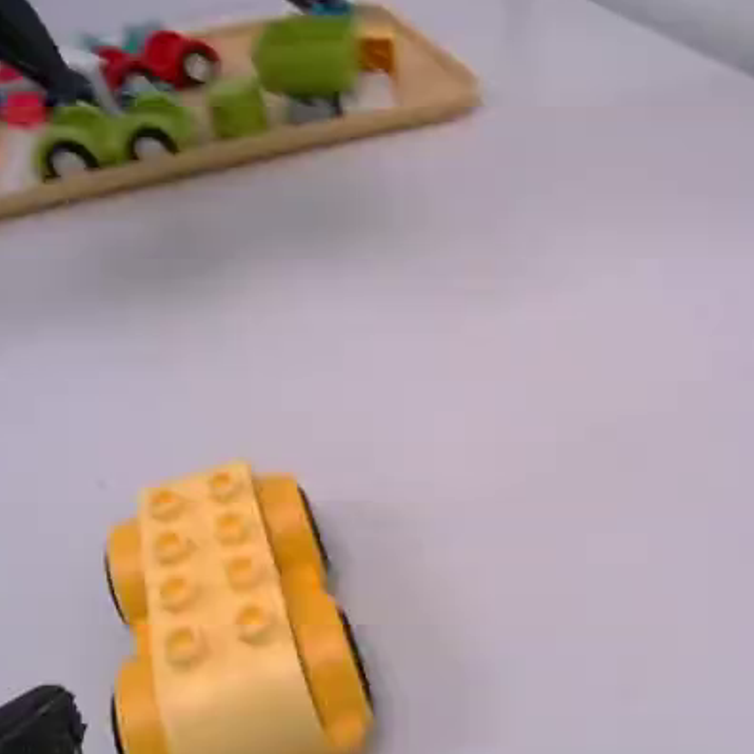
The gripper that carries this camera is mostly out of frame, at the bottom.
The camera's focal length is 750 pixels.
The car at (235, 634) is located 96 mm from the end effector's fingertips.
